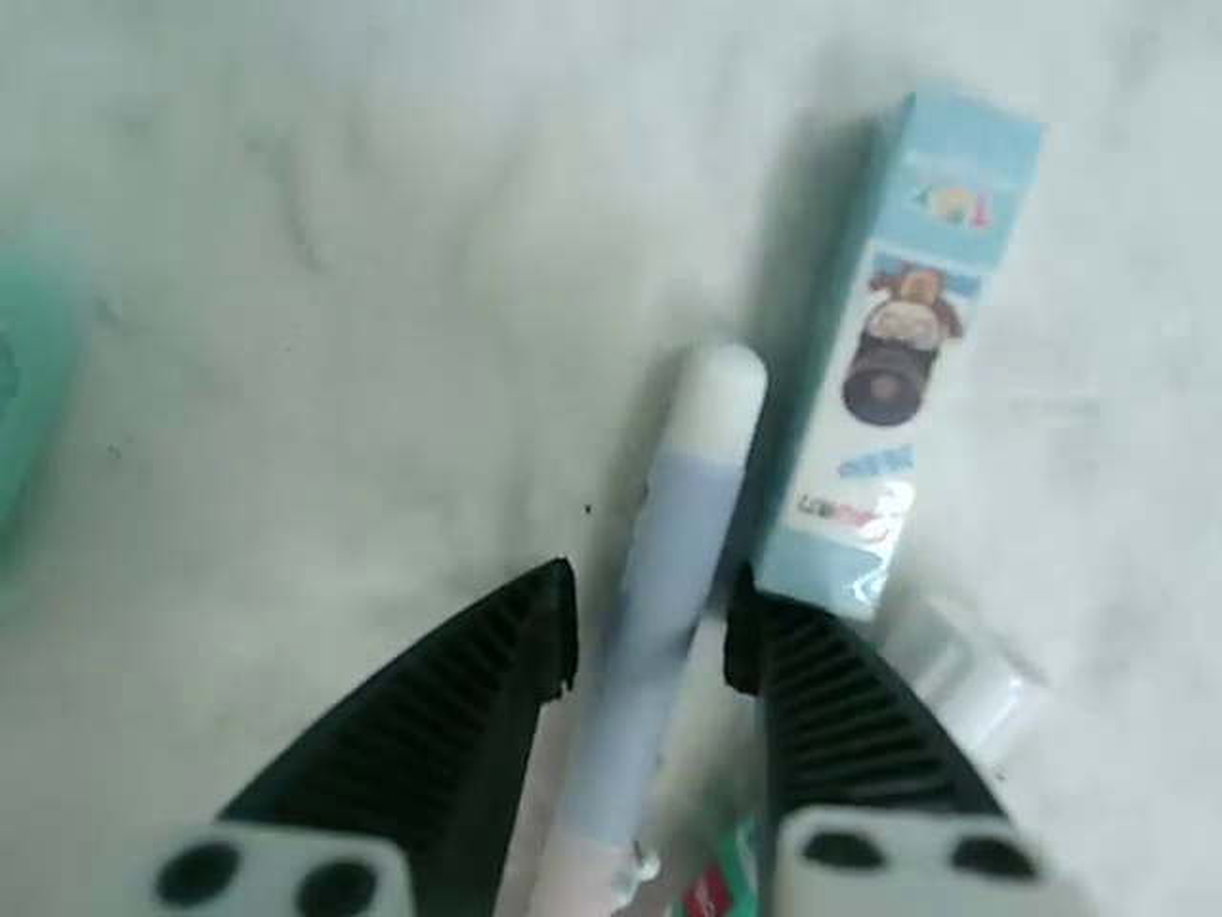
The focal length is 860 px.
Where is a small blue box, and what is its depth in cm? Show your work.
Location: (951, 161)
Edges: (809, 602), (972, 101)
Span in the image = √((972 - 809)² + (602 - 101)²) = 527 px
Physical span ≈ 6.5 cm
Depth = focal length · physical span / span in the image = 860 · 6.5 / 527 = 10.6 cm
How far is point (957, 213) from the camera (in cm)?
10.2
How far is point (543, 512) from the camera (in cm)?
12.5
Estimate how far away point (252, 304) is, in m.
0.12
